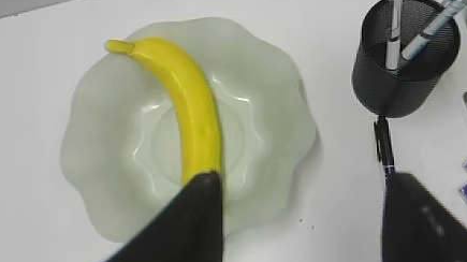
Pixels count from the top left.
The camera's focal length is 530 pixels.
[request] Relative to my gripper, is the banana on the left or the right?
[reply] left
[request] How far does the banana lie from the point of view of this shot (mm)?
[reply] 487
